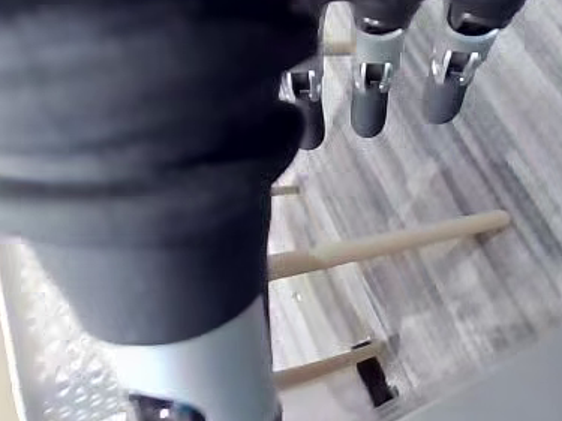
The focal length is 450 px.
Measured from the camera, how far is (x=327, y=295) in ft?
3.28

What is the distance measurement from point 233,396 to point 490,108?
58.8 centimetres

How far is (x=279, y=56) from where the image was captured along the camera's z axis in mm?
57

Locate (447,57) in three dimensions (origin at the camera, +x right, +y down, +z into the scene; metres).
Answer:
(0.055, -0.051, 0.142)

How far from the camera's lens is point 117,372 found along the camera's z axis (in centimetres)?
7.2

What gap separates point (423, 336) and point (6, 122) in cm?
78.0

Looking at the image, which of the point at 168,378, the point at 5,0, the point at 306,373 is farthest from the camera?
the point at 306,373

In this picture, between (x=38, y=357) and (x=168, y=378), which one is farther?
(x=38, y=357)

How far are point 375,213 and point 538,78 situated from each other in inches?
14.73

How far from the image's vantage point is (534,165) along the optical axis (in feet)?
1.71

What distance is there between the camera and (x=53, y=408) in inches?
19.53

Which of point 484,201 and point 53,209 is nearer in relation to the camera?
point 53,209

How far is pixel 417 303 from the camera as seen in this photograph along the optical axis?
2.462ft

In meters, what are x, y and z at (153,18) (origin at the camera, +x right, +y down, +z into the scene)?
(-0.012, -0.019, 0.046)

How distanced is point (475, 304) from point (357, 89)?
0.56 m

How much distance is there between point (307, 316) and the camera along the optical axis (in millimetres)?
1101

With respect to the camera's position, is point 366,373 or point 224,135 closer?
point 224,135

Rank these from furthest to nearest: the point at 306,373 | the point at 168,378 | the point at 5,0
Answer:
1. the point at 306,373
2. the point at 168,378
3. the point at 5,0

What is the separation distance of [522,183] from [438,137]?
5.91 inches

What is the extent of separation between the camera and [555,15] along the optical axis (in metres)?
0.47

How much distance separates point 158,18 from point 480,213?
631mm

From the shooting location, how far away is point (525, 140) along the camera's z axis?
52.7 cm

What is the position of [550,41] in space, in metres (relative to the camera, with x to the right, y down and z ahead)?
(0.309, -0.195, 0.479)
